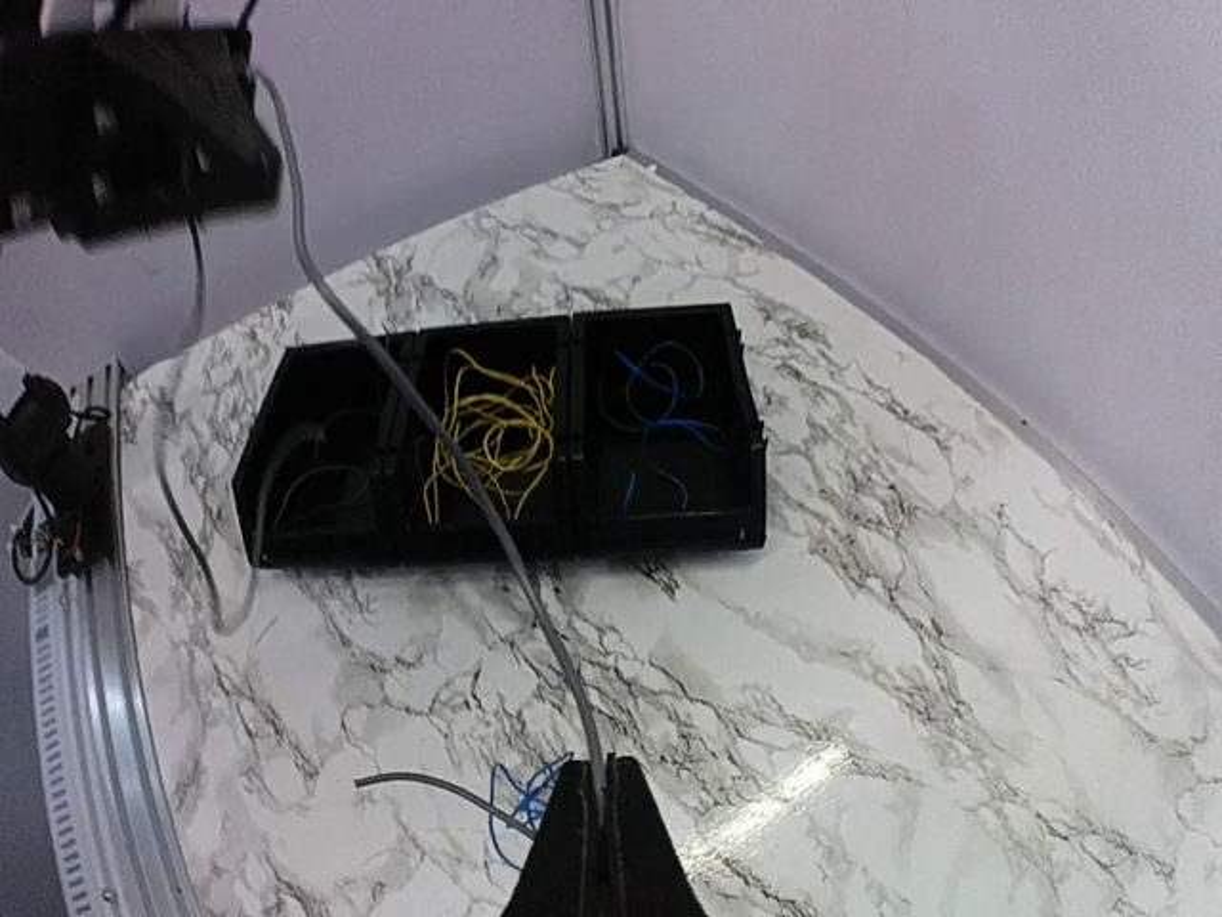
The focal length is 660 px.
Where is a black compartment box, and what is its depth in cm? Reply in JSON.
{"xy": [669, 430], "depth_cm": 50.7}
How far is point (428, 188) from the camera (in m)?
0.780
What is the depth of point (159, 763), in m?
0.363
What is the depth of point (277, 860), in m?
0.323
